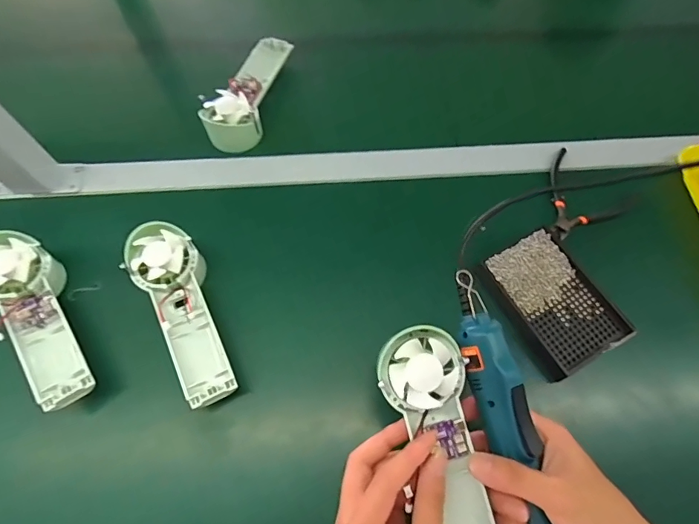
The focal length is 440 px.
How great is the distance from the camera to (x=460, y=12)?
29.95 inches

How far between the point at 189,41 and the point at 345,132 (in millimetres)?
343

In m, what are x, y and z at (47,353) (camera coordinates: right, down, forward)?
(-0.265, 0.080, 0.409)

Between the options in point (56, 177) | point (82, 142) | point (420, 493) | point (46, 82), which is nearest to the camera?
point (420, 493)

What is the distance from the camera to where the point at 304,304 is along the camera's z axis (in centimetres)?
73.0

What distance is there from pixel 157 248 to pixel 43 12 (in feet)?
5.395

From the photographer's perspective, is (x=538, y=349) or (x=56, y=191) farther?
(x=56, y=191)

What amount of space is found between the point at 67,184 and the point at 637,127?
83.1cm

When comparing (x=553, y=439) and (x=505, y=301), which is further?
(x=505, y=301)

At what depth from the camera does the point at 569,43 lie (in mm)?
780

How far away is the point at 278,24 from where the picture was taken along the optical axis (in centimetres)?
79.8

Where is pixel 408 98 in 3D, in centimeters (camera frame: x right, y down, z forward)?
(12.6, -34.3, 91.0)

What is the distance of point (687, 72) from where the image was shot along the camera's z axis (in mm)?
605

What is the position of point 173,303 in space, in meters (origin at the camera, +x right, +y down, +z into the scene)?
(-0.168, 0.040, 0.438)

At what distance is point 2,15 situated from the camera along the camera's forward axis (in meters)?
1.503

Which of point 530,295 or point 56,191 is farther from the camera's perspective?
point 56,191

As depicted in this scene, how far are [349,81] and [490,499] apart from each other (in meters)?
0.781

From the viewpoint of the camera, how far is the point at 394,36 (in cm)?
81.0

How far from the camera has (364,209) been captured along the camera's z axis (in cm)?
68.5

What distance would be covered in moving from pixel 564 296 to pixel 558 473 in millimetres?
188

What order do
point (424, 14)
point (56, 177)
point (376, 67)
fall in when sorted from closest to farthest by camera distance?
point (56, 177)
point (424, 14)
point (376, 67)

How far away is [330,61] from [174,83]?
333 millimetres

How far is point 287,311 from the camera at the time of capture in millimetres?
729
